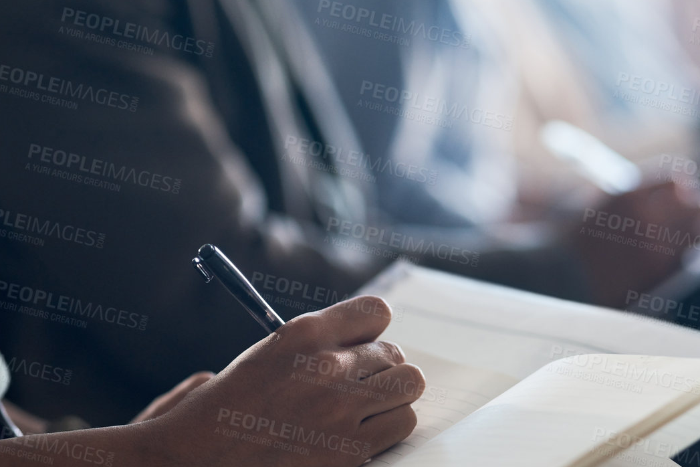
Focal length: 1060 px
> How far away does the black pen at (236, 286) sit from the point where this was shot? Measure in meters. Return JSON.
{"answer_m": 0.430}
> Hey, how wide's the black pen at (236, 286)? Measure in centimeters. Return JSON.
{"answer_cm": 0.9}
